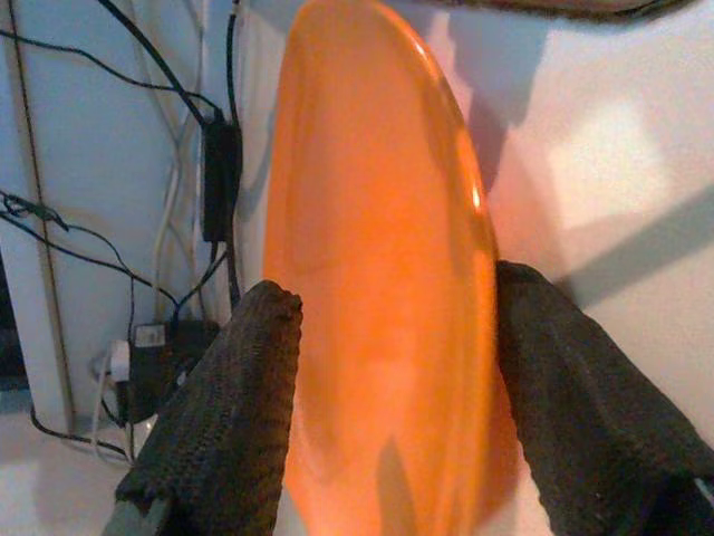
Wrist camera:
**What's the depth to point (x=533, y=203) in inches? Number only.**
4.0

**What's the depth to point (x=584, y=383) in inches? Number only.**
2.5

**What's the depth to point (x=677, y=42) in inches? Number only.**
2.9

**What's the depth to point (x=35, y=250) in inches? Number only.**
18.9

